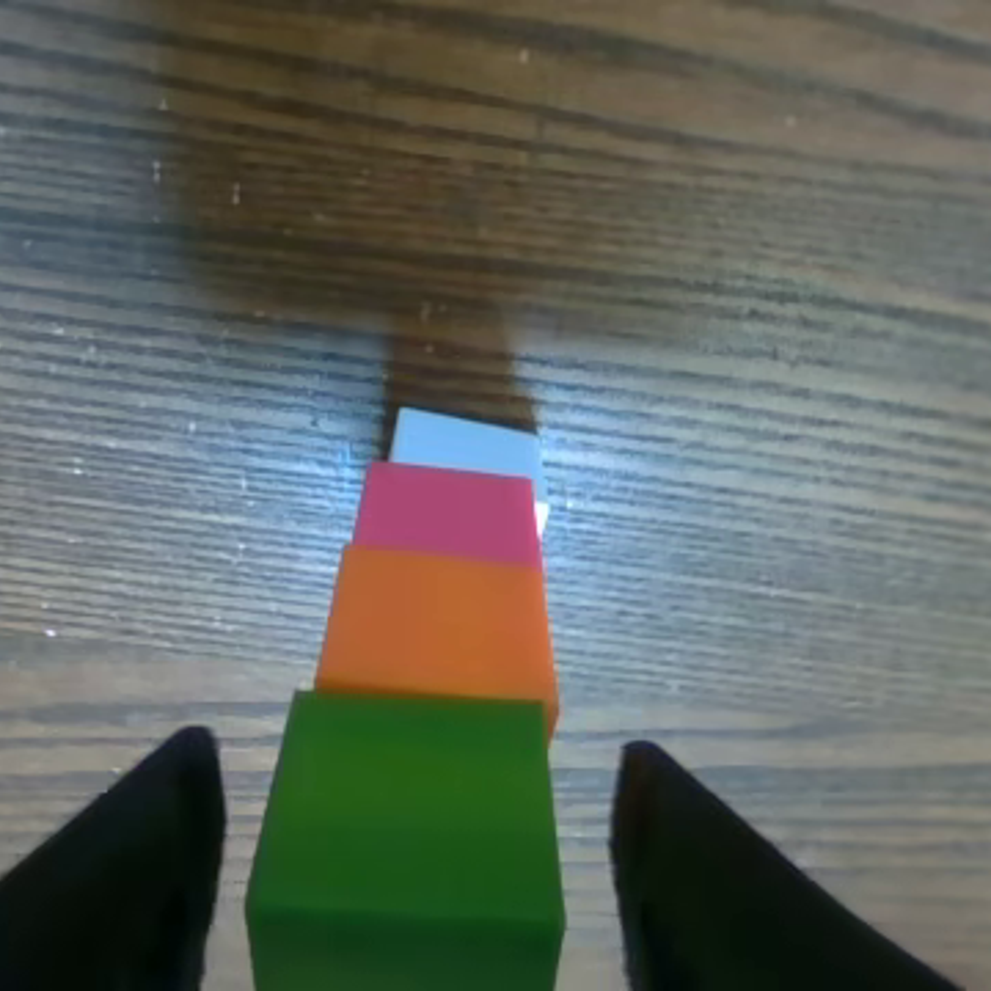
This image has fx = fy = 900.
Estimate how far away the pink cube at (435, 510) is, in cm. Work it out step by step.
Physical span ≈ 2.4 cm
Edges: (362, 502), (534, 523)
Span in pixels = √((534 - 362)² + (523 - 502)²) = 173 px
Depth = focal length · physical span / span in pixels = 900 · 2.4 / 173 = 12.5 cm
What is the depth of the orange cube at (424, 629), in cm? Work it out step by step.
Physical span ≈ 2.5 cm
Edges: (330, 612), (550, 652)
Span in pixels = √((550 - 330)² + (652 - 612)²) = 224 px
Depth = focal length · physical span / span in pixels = 900 · 2.5 / 224 = 10.0 cm
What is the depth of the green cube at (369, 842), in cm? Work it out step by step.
Physical span ≈ 2.5 cm
Edges: (262, 842), (554, 842)
Span in pixels = 554 - 262 = 292 px
Depth = focal length · physical span / span in pixels = 900 · 2.5 / 292 = 7.7 cm
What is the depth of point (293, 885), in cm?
7.2
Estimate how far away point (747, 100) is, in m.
0.135
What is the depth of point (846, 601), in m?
0.178
